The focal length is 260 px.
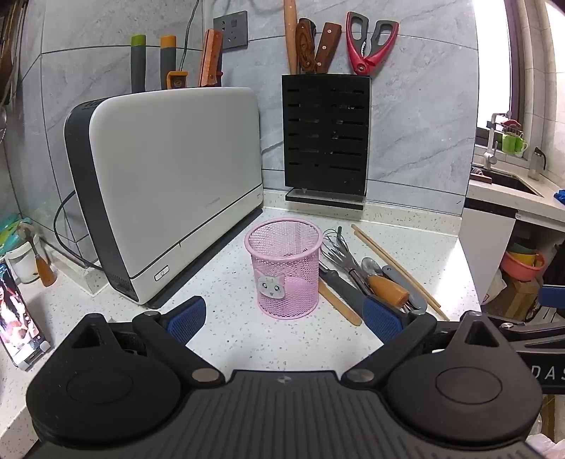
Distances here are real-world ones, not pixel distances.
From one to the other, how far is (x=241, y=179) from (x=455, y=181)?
16.67 inches

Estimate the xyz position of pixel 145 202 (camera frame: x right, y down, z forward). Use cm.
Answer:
(-16.6, -4.0, 28.6)

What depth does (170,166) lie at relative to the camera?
1.026 feet

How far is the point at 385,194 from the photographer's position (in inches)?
19.99

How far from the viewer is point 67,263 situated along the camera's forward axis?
0.35 metres

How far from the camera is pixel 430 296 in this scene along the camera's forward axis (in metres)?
0.32

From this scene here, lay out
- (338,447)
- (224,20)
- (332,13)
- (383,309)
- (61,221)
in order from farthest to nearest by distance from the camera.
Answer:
(224,20) → (332,13) → (61,221) → (383,309) → (338,447)

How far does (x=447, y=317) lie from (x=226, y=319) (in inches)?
11.48

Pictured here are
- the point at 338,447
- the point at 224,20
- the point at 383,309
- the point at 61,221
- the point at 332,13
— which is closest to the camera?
the point at 338,447

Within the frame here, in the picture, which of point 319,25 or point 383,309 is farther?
point 319,25

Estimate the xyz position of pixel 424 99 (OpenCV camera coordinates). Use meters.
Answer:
(0.260, -0.250, 0.388)

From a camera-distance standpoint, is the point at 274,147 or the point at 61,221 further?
the point at 274,147

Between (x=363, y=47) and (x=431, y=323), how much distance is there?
1.578 ft

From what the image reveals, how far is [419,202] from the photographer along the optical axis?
0.49 meters

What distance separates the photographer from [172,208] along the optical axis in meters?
0.33

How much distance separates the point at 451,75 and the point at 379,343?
46.6cm

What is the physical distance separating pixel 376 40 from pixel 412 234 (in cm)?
38.3

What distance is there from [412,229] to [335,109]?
28.4cm

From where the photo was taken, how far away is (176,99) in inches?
11.44

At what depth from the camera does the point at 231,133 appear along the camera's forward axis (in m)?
0.43

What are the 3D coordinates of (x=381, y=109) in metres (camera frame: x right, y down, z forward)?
(0.183, -0.237, 0.432)

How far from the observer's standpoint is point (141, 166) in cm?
26.7

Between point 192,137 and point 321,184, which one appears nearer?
point 192,137
